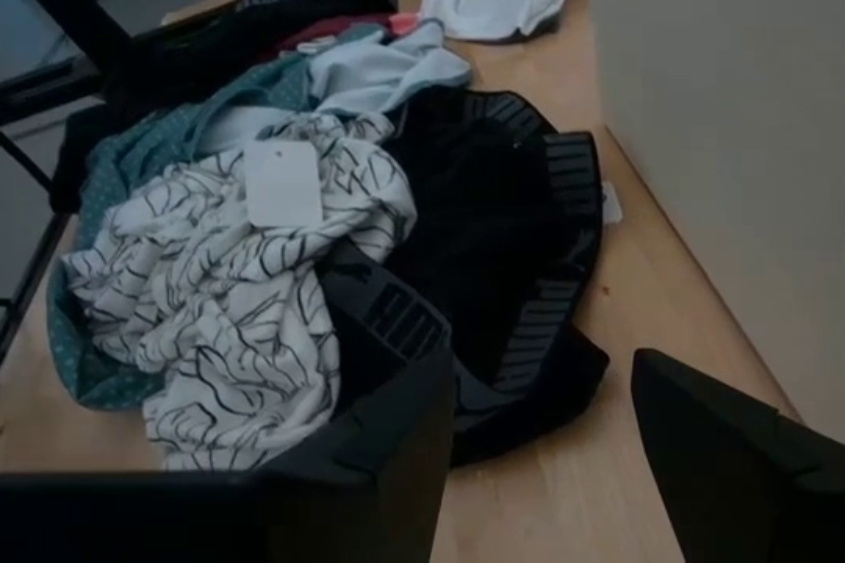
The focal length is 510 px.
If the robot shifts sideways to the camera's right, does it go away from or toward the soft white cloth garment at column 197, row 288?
away from
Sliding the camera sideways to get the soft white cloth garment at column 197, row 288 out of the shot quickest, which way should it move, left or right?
right
